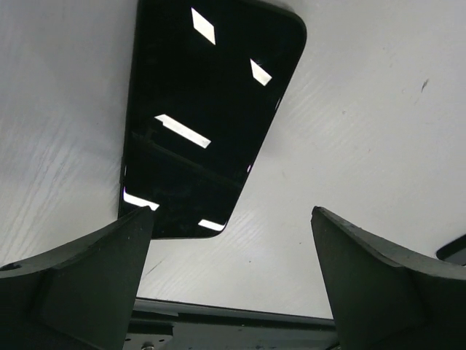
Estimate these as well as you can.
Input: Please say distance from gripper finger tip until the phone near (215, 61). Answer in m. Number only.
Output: 0.073
